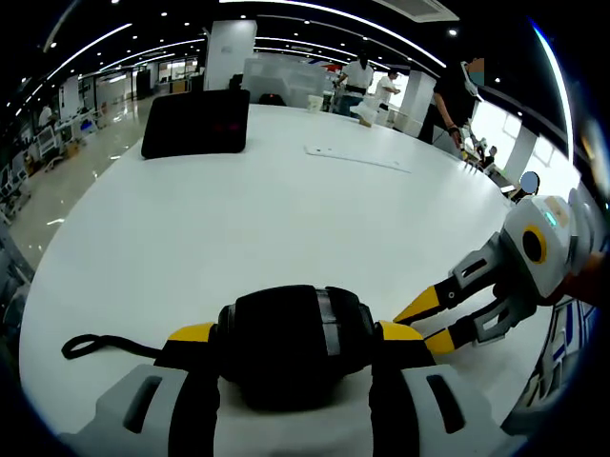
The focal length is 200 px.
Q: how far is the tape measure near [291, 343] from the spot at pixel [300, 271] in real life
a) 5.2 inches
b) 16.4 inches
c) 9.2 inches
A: a)
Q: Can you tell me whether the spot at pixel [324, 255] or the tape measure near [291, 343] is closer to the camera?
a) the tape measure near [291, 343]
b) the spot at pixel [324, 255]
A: a)
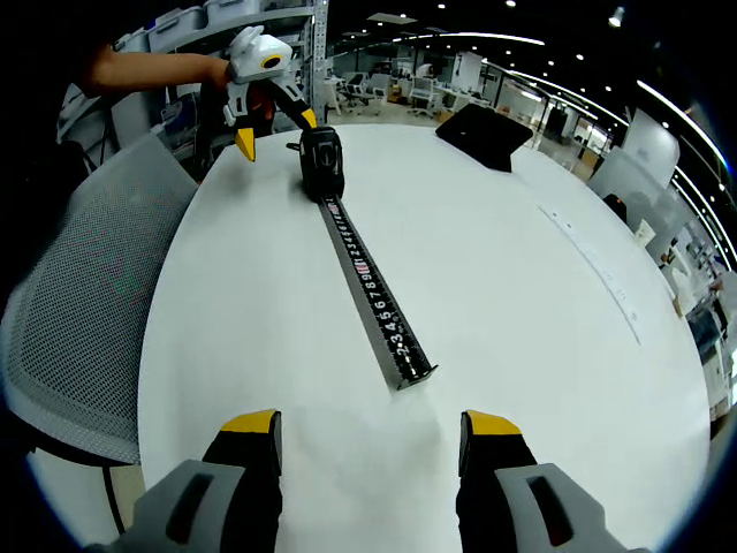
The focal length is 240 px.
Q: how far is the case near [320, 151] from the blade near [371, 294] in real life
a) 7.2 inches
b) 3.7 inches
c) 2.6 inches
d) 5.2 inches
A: a)
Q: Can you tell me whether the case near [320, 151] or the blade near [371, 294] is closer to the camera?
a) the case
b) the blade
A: b)
